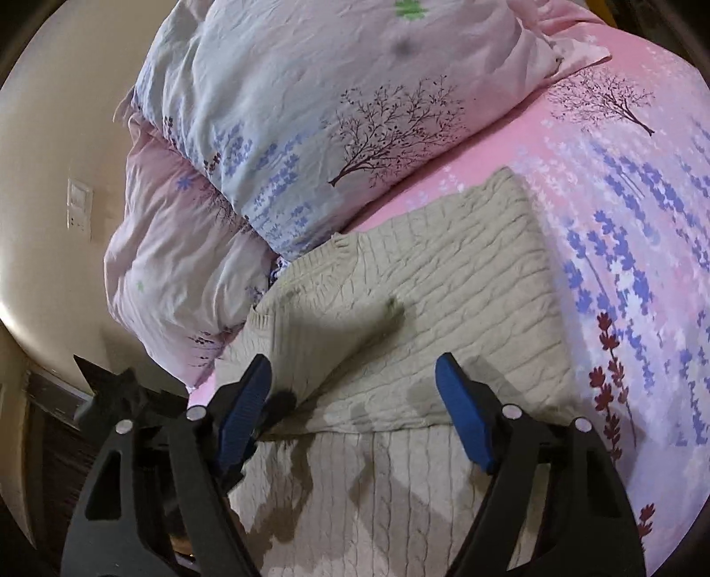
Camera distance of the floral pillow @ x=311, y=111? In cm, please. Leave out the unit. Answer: 19.0
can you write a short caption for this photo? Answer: a gripper reaches over a beige cable-knit garment on a floral bed.
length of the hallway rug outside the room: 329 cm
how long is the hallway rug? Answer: 329 cm
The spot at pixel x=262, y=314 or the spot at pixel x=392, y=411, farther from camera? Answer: spot at pixel x=262, y=314
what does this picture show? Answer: a fisheye view of a beige knitted garment laid out beside patterned pillows, with black and blue gripper fingers in front.
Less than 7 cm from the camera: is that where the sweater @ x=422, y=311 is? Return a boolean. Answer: False
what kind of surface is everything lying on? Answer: it's a bed with a pink and white sheet printed with flowers and trees.
